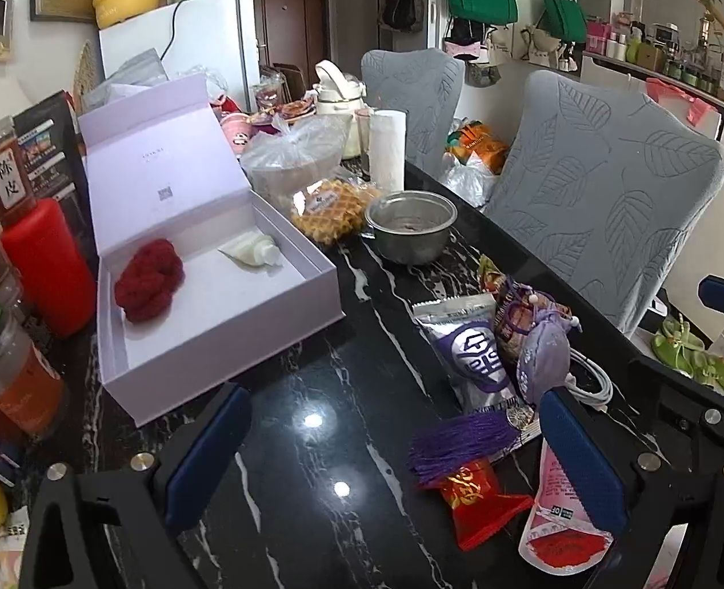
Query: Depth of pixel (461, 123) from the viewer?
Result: Approx. 195.5 cm
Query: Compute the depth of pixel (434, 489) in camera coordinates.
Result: Approx. 20.5 cm
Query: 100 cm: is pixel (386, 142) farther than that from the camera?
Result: No
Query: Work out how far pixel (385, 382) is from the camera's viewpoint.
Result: Approx. 27.3 cm
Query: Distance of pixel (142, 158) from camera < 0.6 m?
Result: Yes
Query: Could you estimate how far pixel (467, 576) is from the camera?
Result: Approx. 15.6 cm
